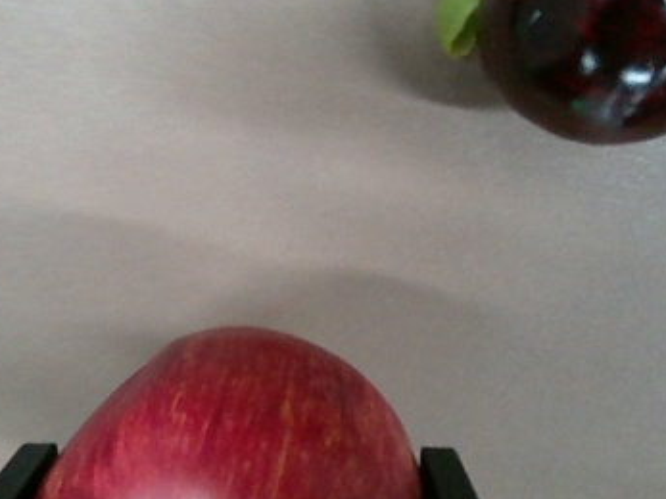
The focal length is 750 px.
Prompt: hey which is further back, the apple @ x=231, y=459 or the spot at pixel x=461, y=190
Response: spot at pixel x=461, y=190

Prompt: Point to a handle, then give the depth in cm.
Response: not in the image

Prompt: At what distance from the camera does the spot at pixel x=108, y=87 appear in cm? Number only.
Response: 18.5

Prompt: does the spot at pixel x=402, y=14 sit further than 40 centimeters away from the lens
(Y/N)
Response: N

